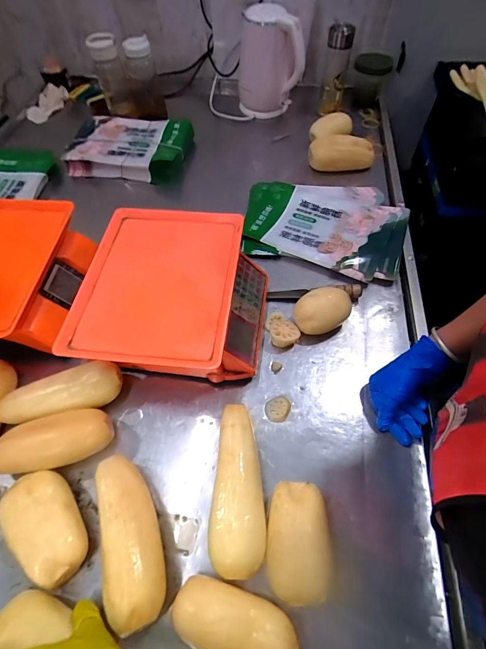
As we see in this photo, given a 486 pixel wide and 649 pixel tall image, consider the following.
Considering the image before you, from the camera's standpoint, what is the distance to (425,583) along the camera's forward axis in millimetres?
408

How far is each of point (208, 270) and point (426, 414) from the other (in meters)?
0.388

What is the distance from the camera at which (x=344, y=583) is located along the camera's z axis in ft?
1.375

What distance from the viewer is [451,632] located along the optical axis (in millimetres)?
387

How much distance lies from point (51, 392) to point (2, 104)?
109.3 centimetres

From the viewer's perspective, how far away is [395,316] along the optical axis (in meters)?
0.606

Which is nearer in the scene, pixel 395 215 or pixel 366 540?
pixel 366 540

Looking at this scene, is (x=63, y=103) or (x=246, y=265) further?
(x=63, y=103)

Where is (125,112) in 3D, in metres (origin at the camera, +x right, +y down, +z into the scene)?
(-0.294, -0.533, 0.834)

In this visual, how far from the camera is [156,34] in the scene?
2.925 ft

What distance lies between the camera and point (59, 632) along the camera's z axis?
1.186 feet

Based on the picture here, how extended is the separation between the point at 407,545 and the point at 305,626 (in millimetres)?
162

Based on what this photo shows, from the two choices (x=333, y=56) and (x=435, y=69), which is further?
(x=435, y=69)

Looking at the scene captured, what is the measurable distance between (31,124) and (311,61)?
30.09 inches

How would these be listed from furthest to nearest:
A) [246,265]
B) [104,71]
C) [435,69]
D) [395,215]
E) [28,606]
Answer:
[435,69], [104,71], [395,215], [246,265], [28,606]

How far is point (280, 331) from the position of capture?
1.880ft

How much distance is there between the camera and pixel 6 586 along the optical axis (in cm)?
42.1

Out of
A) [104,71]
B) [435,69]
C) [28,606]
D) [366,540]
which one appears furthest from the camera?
[435,69]

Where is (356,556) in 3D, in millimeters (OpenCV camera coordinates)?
(147, 300, 432)

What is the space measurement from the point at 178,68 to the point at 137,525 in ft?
3.669

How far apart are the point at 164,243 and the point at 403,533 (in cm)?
54.9

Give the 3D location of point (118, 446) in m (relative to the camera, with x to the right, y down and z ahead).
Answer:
(-0.189, 0.185, 0.507)

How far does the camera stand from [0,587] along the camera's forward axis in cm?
42.2
